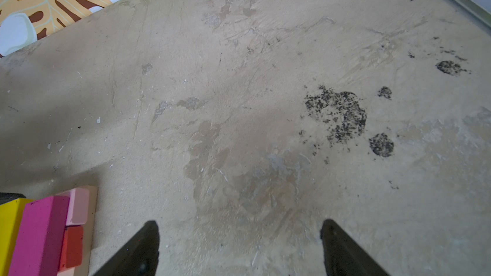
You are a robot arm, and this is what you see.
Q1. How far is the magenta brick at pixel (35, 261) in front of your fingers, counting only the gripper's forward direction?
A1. 2.8 centimeters

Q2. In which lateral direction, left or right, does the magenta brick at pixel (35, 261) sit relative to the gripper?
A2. Left

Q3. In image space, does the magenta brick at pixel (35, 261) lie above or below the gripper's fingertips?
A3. Below

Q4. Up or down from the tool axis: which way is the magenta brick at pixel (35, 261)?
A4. Down

